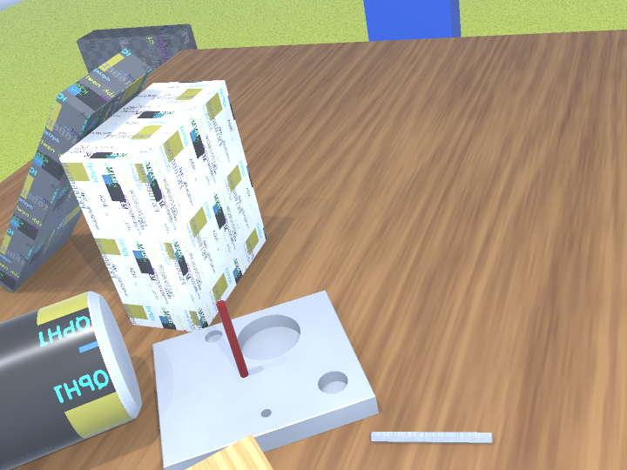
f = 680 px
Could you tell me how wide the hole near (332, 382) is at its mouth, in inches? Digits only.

0.6

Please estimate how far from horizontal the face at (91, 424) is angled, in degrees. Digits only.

74

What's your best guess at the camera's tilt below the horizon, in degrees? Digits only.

33

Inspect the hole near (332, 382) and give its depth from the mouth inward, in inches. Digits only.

0.3

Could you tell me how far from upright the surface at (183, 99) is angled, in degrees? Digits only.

90

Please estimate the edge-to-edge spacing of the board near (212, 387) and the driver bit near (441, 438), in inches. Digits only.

0.5

